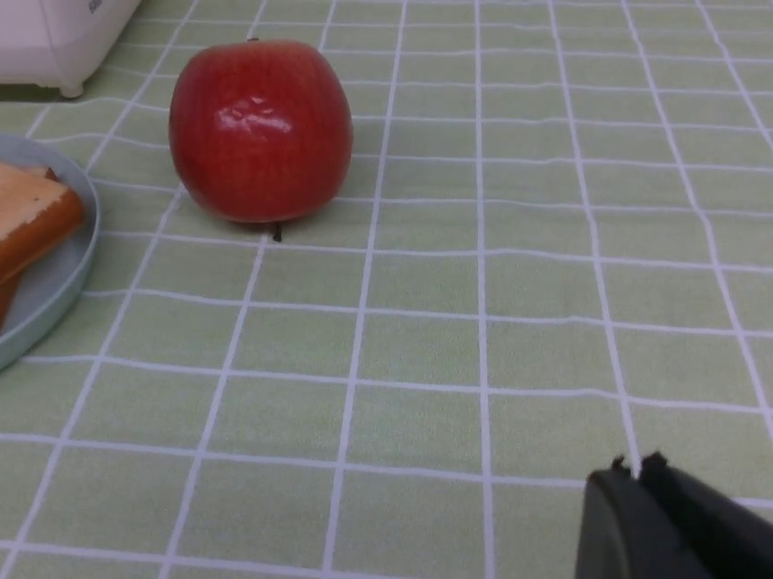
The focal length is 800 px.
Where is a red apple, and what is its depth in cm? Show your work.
Pixel: (260, 125)
Edge pixels: (169, 130), (352, 130)
Size in pixels = 352 - 169 = 183 px
Real size ≈ 7.6 cm
Distance from the camera = focal length * real size / size in pixels = 800 * 7.6 / 183 = 33.2 cm
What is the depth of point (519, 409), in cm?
28.5
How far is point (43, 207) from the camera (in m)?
0.323
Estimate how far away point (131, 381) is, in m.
0.301
